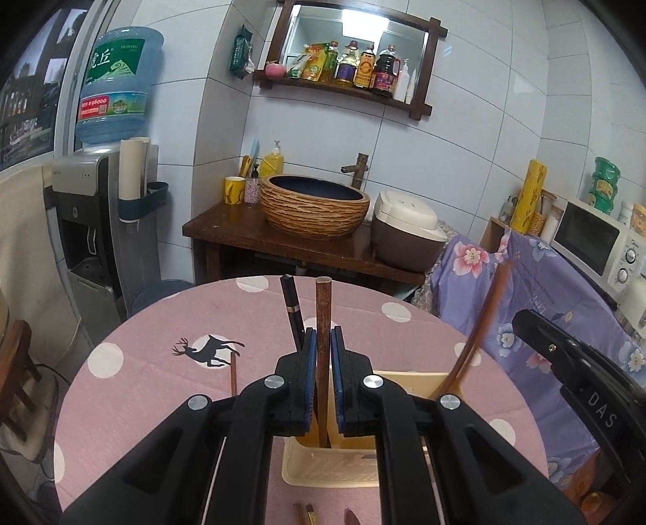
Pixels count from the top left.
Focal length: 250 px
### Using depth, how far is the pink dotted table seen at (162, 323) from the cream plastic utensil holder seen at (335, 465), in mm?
about 358mm

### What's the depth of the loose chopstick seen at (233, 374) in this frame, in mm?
about 312mm

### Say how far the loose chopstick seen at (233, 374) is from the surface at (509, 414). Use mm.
about 484mm

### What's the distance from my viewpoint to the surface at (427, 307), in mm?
about 751mm

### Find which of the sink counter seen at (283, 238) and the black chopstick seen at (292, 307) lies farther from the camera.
the sink counter

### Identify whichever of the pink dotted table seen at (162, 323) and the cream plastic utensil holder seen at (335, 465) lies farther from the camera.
the pink dotted table

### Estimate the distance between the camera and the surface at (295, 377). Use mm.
about 81mm

